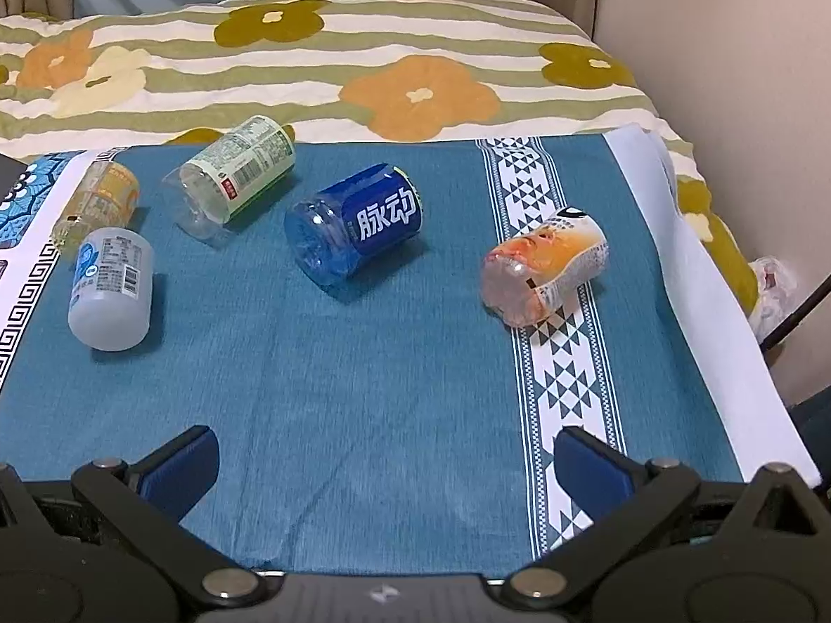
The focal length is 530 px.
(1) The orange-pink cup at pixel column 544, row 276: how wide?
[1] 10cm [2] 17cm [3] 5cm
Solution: [3]
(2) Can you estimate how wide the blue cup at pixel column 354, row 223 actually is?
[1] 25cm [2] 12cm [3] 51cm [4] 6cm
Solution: [4]
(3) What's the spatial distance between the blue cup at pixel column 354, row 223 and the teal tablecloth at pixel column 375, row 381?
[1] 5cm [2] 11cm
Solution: [2]
